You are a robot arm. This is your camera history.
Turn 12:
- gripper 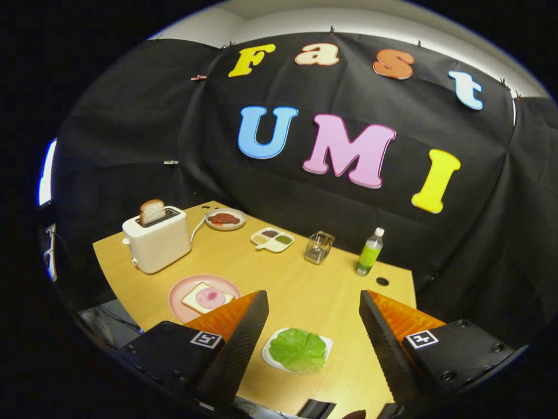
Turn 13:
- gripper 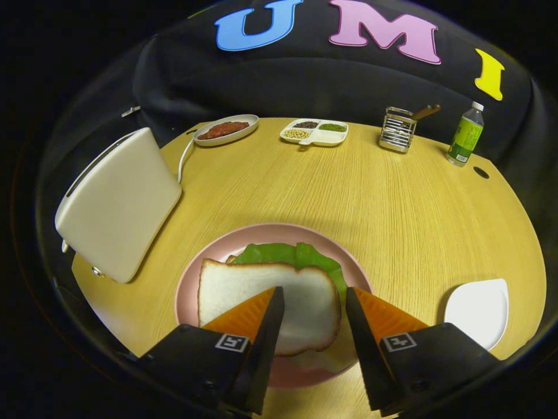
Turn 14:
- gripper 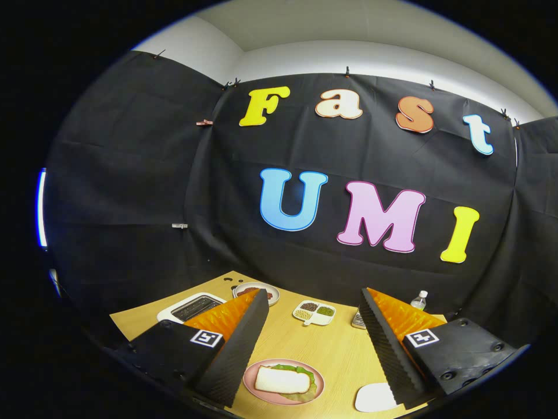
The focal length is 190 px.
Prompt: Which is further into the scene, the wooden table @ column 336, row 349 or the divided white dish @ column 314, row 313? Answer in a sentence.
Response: It would be the divided white dish.

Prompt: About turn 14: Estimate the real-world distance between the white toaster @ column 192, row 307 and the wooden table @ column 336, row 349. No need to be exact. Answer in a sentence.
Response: It's about 44 centimeters.

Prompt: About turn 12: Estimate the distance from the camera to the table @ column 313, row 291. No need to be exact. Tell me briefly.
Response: About 51 centimeters from the camera.

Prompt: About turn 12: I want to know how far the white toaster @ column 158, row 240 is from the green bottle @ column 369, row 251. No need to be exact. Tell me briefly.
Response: Looks like 66 centimeters.

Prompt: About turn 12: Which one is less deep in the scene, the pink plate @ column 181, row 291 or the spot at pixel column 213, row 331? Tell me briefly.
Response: The spot at pixel column 213, row 331.

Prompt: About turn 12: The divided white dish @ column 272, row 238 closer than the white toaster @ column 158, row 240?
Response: No

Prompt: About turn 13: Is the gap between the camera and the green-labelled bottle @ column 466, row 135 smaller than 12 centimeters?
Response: No

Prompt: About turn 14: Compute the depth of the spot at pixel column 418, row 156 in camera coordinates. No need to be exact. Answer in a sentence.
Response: It's about 61 centimeters away.

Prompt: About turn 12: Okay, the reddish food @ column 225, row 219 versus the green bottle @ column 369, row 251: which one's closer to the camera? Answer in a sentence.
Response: The green bottle is closer to the camera.

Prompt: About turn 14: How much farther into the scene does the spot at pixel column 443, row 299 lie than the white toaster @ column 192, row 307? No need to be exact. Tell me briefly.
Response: About 16 centimeters.

